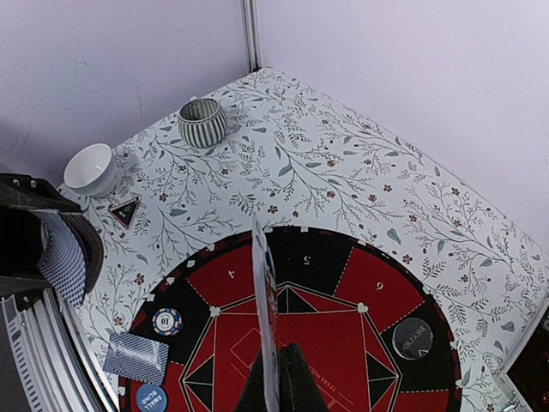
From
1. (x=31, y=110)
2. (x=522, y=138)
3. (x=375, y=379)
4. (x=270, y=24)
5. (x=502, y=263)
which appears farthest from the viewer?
(x=270, y=24)

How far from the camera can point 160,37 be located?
582 mm

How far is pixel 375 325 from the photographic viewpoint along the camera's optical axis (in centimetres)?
36.6

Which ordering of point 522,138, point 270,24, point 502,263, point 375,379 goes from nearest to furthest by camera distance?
point 375,379 → point 522,138 → point 502,263 → point 270,24

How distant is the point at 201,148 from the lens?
0.59 meters

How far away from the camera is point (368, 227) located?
1.517 ft

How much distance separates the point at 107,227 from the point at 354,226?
442mm

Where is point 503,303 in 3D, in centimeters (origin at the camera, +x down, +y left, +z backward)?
(16.2, -37.2, -35.9)

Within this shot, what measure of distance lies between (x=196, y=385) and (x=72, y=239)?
0.949ft

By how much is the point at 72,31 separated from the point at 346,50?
58.6cm

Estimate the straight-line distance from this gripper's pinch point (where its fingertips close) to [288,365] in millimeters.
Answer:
18

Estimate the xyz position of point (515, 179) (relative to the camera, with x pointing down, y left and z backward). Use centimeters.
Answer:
(-4.4, -43.1, -40.1)

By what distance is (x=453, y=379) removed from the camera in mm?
304

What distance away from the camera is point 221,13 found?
641 mm

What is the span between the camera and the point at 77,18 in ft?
1.38

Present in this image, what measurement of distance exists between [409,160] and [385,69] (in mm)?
189

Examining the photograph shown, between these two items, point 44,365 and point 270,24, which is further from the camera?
point 270,24

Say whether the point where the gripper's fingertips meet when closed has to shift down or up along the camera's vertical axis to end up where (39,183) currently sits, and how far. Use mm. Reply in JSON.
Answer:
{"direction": "up", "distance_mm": 70}

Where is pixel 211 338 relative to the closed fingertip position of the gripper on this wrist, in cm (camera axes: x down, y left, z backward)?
(13.2, 9.0, -27.3)

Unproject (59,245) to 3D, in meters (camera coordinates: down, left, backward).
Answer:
(0.027, 0.140, -0.152)

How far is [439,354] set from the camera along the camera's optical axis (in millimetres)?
330

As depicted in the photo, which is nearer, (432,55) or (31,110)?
(432,55)

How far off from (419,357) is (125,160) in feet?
2.17

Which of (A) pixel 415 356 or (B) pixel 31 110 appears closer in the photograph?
(A) pixel 415 356

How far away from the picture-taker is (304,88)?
0.70 meters

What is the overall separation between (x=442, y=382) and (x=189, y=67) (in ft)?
2.79

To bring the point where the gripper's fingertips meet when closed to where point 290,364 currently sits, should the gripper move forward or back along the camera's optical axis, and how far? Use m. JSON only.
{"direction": "back", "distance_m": 0.018}
